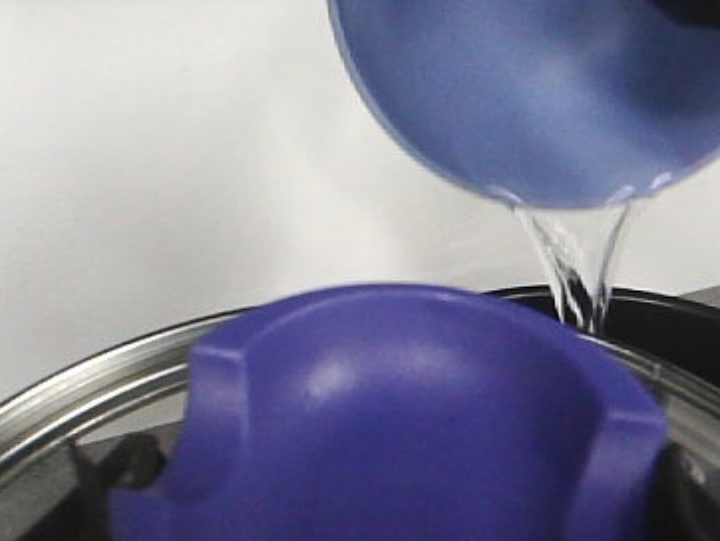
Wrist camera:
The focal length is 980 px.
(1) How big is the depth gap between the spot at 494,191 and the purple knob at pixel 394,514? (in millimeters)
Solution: 186
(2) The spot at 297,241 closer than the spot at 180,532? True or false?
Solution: false
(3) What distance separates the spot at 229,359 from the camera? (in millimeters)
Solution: 114
